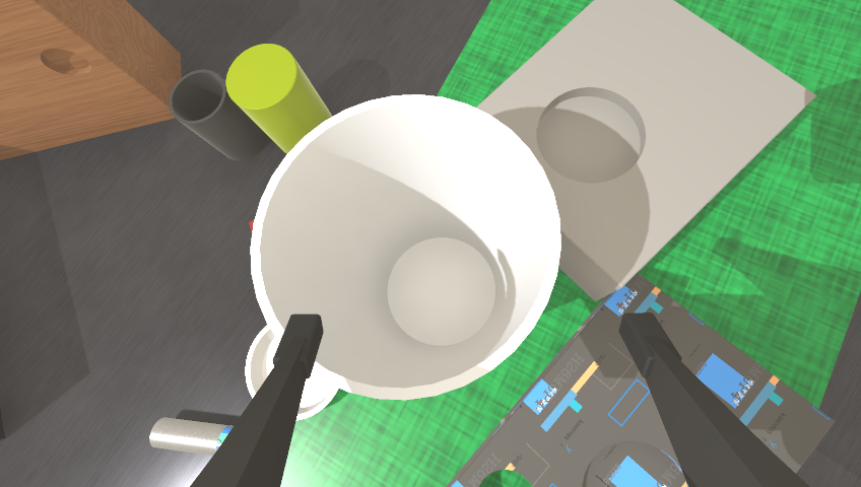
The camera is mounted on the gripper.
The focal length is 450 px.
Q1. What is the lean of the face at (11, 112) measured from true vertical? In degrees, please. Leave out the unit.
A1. 0

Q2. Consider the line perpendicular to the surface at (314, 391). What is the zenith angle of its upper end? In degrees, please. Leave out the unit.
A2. 0

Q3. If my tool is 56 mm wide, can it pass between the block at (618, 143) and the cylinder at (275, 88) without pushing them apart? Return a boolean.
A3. true

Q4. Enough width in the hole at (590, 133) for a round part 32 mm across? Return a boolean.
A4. true

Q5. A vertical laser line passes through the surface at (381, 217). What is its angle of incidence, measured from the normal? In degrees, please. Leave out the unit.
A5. 83

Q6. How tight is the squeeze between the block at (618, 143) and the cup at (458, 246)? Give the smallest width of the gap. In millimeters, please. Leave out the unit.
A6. 15

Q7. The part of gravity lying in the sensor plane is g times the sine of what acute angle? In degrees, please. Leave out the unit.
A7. 16

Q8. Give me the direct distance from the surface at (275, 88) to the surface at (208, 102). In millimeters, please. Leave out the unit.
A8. 68

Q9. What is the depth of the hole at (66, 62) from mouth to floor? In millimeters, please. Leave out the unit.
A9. 4

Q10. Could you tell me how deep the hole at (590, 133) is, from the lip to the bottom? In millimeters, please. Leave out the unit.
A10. 7

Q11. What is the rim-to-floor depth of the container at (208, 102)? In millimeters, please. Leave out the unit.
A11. 43

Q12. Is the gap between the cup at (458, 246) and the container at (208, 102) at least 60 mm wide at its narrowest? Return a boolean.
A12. true

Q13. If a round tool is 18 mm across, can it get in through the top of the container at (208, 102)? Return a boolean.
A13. true

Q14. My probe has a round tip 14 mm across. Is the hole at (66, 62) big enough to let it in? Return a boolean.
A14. true

